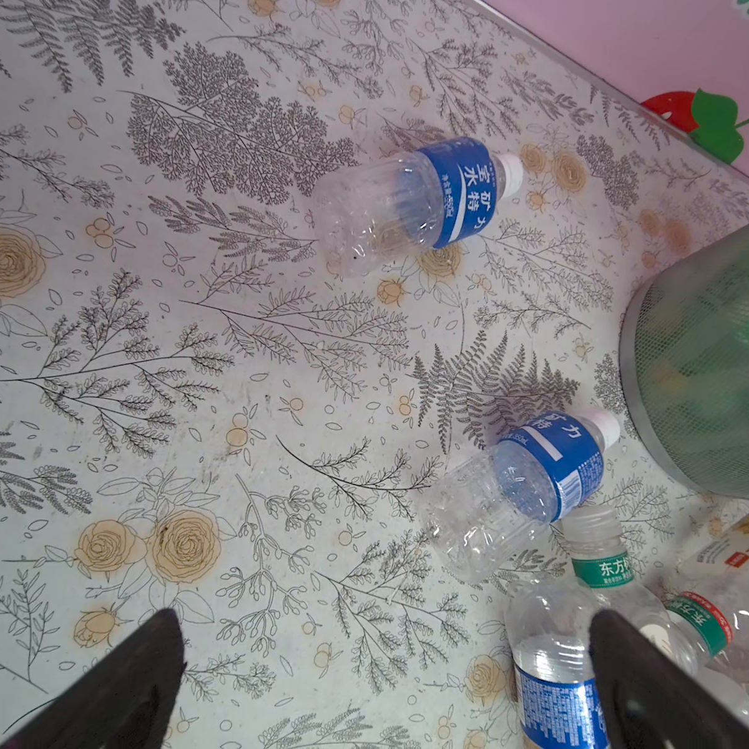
Prompt: To bring the blue-labelled bottle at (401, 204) to the green-printed label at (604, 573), should the robot move it toward the left or the right side of the image?
Response: Right.

Prompt: With respect to the picture, does the blue-labelled bottle head down or up to reach the green-printed label?
Response: Down.

